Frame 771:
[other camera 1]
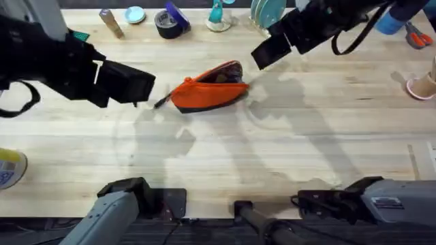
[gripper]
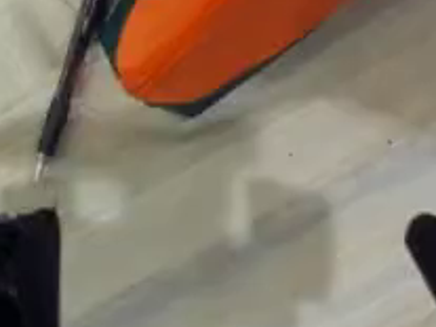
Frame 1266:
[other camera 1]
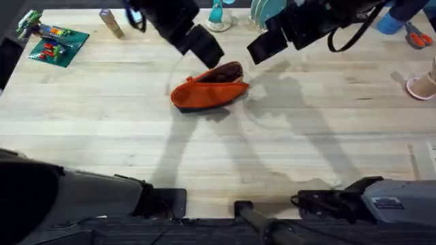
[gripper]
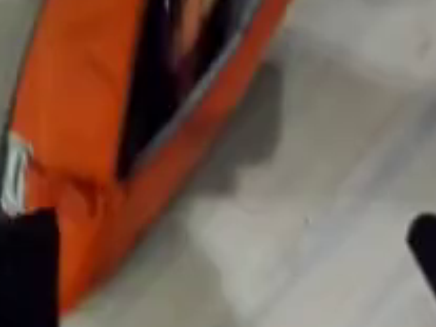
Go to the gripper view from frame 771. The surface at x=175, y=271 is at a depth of 46 cm.
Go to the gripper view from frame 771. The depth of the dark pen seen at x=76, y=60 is 45 cm.
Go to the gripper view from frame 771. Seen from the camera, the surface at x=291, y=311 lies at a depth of 47 cm.
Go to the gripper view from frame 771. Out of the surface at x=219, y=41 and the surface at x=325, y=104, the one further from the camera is the surface at x=325, y=104.
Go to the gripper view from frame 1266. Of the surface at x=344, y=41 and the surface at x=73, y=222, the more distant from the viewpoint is the surface at x=344, y=41.
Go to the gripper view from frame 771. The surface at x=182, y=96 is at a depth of 42 cm.
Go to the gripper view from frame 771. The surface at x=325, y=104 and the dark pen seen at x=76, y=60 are 15 cm apart.
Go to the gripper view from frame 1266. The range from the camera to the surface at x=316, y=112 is 44 cm.
